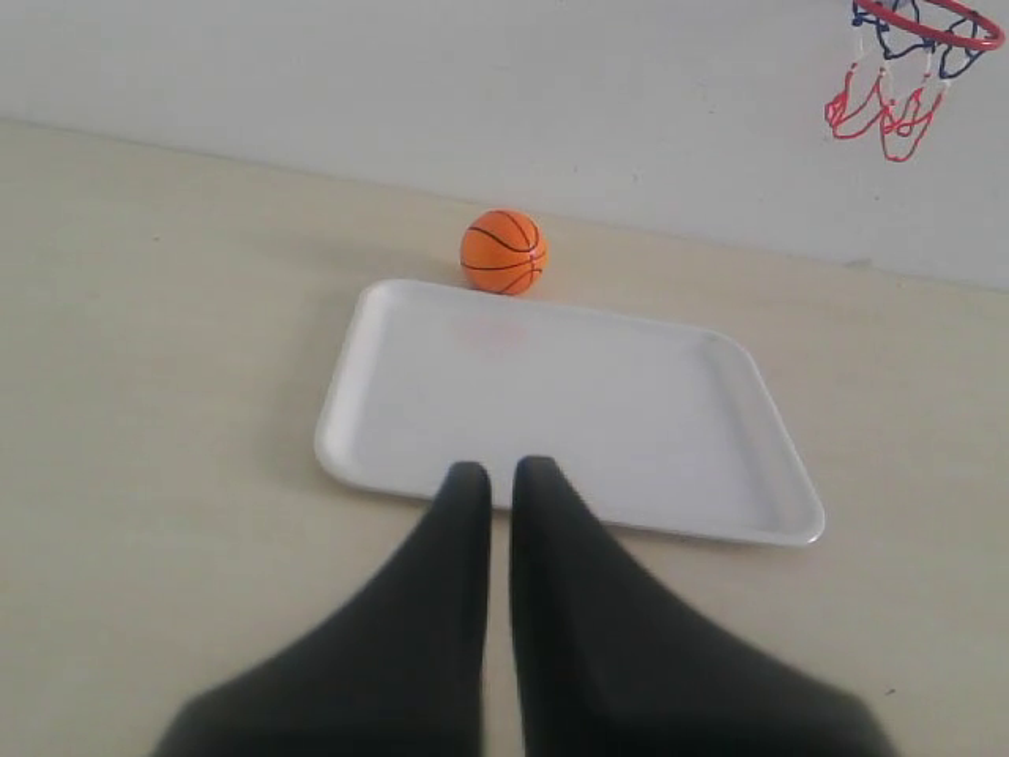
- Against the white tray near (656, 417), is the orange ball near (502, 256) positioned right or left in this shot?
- Left.
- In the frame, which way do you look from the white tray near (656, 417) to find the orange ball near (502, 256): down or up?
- Up.
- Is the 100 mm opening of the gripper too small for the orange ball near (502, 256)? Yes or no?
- No.
